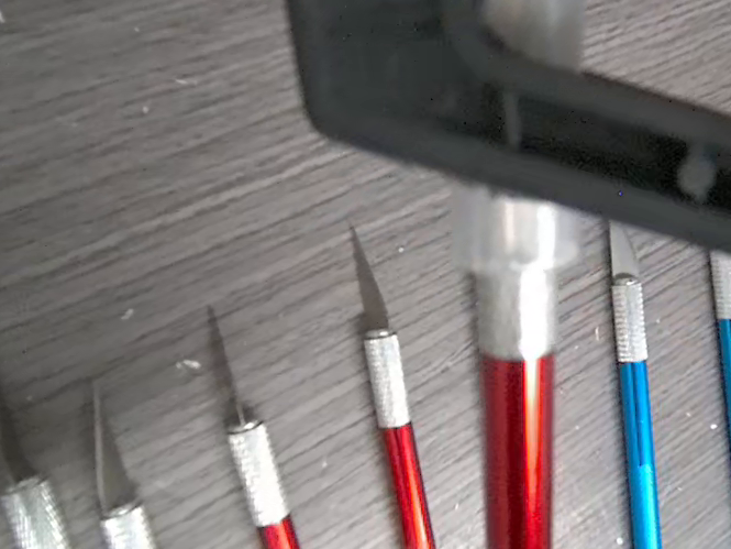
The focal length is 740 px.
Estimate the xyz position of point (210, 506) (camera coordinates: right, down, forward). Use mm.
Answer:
(-31, 46, 161)

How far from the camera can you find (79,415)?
155mm

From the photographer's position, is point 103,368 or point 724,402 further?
point 724,402

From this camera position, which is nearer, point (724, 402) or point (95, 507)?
point (95, 507)

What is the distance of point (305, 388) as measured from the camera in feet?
0.55

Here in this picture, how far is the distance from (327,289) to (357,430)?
31mm

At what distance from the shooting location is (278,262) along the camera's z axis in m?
0.17

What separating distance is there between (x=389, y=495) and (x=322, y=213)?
6.3 centimetres

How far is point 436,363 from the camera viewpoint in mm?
177

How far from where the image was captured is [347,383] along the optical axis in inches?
6.72

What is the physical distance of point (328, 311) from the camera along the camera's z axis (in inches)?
6.67

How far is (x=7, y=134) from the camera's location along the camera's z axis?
0.15 m

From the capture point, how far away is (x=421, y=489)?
17.0 cm

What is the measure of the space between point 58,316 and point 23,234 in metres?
0.01

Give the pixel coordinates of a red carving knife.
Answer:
(518, 494)

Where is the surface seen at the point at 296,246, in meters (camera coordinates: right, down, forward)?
(-0.013, -0.005, 0.168)

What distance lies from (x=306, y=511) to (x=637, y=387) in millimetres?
91
